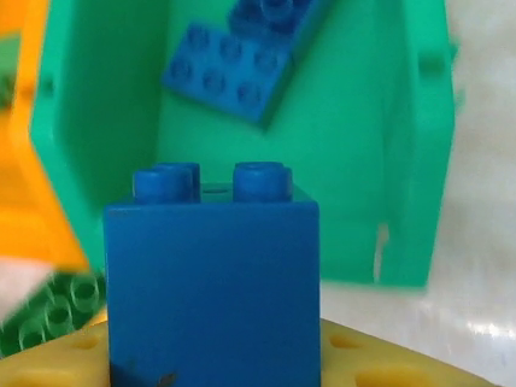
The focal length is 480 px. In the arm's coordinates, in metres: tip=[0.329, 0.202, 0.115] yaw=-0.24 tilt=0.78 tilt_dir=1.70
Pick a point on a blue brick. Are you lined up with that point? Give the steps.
Blue brick: pixel (213, 306)
Spot straight below the gripper: (208, 345)
Gap right in the picture ≈ 0.011 m
Gap up in the picture ≈ 0.008 m
Picture right, in the arm's axes = (cos(yaw), sin(yaw)) = (cos(-0.24), sin(-0.24)) = (0.971, -0.238)
Picture up, in the arm's axes = (-sin(yaw), cos(yaw)) = (0.238, 0.971)
Move = gap right × picture right + gap up × picture up = 0.011 × (0.971, -0.238) + 0.008 × (0.238, 0.971) = (0.013, 0.005) m
Goal = tip + move = (0.329, 0.202) + (0.013, 0.005) = (0.342, 0.207) m
Length of the move = √(0.013² + 0.005²) = 0.014 m
Lined up (within 0.02 m)? 0.014 < 0.02, so yes
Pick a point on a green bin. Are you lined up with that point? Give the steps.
Green bin: pixel (418, 113)
Spot straight below the gripper: (208, 345)
Gap right in the picture ≈ 0.046 m
Gap up in the picture ≈ 0.052 m
Picture right, in the arm's axes = (cos(yaw), sin(yaw)) = (cos(-0.24), sin(-0.24)) = (0.971, -0.238)
Picture up, in the arm's axes = (-sin(yaw), cos(yaw)) = (0.238, 0.971)
Move = gap right × picture right + gap up × picture up = 0.046 × (0.971, -0.238) + 0.052 × (0.238, 0.971) = (0.057, 0.040) m
Goal = tip + move = (0.329, 0.202) + (0.057, 0.040) = (0.386, 0.242) m
Length of the move = √(0.057² + 0.040²) = 0.070 m
Lined up (within 0.02 m)? 0.070 ≥ 0.02, so no
